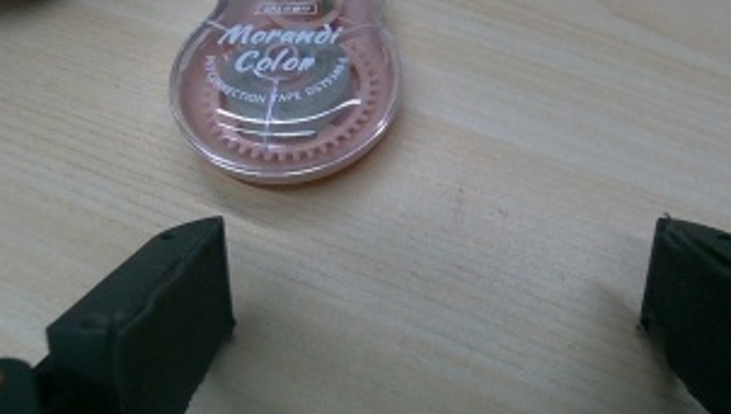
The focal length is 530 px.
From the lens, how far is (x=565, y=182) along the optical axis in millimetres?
117

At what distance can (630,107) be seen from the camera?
5.00 inches

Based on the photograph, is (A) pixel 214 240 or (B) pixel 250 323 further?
(B) pixel 250 323

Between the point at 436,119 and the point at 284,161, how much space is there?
3.9 centimetres

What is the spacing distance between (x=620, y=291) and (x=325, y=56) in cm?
7.9

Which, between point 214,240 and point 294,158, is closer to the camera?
point 214,240

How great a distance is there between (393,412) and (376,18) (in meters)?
0.09

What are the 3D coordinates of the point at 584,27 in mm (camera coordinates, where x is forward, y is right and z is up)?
(140, 60, 49)

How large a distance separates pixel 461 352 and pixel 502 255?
0.89 inches

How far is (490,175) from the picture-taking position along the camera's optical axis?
11.9 cm

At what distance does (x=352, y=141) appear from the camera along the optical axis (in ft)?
0.38

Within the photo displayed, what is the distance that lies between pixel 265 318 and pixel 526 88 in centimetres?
8.4

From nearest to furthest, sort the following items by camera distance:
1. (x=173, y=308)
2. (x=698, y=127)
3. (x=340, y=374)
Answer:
(x=173, y=308) < (x=340, y=374) < (x=698, y=127)

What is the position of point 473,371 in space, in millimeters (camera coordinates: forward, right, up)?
(99, 21, -31)

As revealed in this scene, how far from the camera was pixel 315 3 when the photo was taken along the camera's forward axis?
0.12m

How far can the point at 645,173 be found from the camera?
118 mm

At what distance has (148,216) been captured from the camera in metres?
0.12

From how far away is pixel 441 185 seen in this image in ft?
0.39

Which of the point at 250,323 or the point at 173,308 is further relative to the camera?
the point at 250,323

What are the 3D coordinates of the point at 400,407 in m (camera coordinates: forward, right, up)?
(0.096, 0.007, -0.037)

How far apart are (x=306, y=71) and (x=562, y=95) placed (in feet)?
0.21

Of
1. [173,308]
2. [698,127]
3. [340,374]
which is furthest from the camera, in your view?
[698,127]

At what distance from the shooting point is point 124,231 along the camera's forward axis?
0.381 feet
